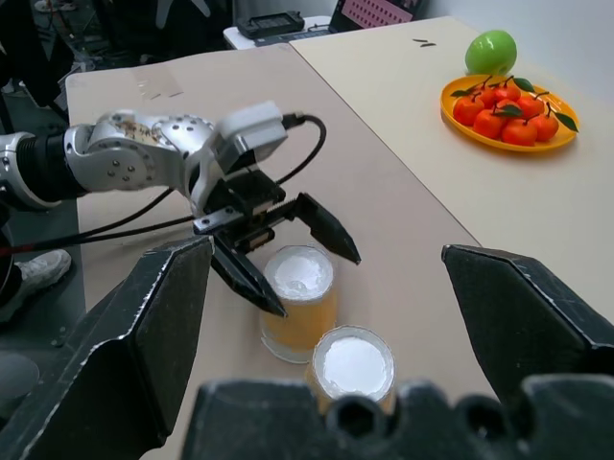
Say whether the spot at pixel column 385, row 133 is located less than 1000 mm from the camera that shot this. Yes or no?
yes

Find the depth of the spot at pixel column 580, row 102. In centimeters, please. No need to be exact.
61 cm

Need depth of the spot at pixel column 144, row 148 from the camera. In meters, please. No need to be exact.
0.30 m

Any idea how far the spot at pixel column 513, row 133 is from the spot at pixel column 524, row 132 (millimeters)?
13 mm

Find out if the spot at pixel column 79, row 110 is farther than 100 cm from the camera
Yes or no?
no

